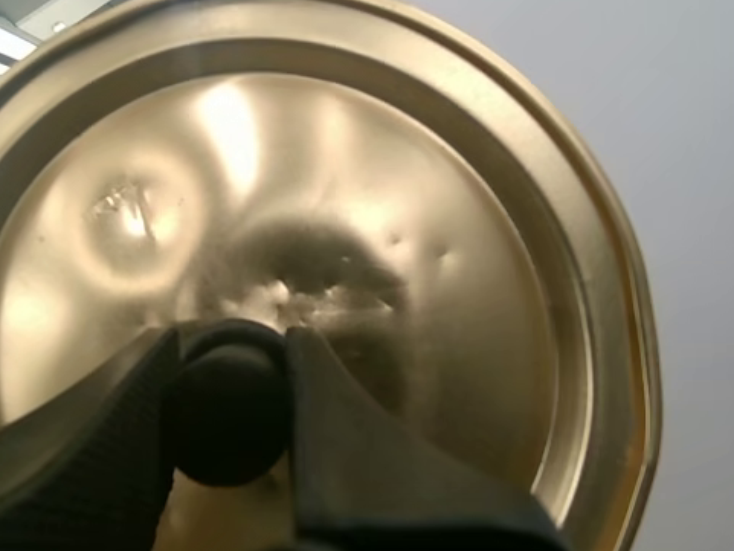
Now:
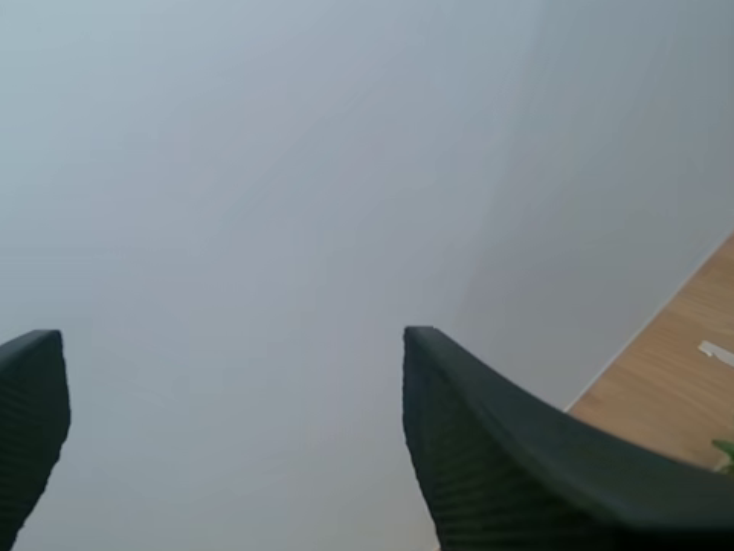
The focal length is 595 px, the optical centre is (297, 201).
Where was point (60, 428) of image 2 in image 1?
on the gripper
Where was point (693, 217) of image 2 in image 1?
out of view
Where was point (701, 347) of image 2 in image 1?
out of view
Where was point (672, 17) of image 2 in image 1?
out of view
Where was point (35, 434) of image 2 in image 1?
on the gripper
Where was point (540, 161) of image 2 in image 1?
out of view
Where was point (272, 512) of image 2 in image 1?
out of view
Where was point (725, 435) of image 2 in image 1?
out of view
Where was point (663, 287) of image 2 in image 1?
out of view
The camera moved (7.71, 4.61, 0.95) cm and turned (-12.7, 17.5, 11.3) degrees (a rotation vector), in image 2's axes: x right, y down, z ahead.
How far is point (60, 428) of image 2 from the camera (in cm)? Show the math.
Match in image 1: it moves with the camera, so can't triangulate
Depth by eye ≈ 11.4 cm
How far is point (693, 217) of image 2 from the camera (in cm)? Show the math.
Match in image 1: out of view, so can't triangulate
Depth by eye ≈ 62.5 cm
